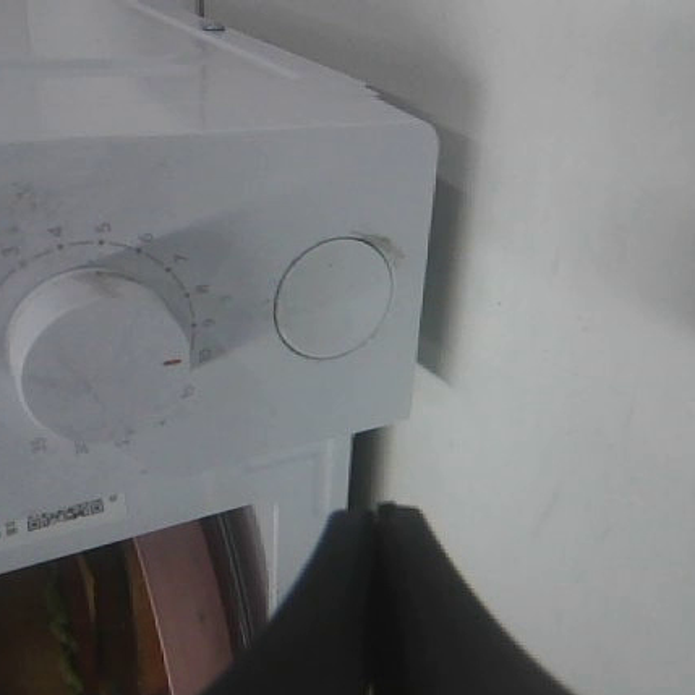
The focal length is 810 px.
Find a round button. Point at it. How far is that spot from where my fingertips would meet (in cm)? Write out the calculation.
Where the fingertips would meet: pixel (371, 566), depth ≈ 12.0 cm
Round button: pixel (336, 290), depth ≈ 21.9 cm
Ahead = object depth - fingertip depth = 21.9 - 12.0 = 9.9 cm
Right of the fingertips ≈ -1.0 cm
Down from the fingertips ≈ -4.9 cm
Total distance = √(ahead² + right² + down²) = √(9.9² + (-1.0)² + (-4.9)²) = 11.1 cm
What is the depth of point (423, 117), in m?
0.250
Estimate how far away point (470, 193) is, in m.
0.235
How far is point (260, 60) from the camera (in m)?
0.286
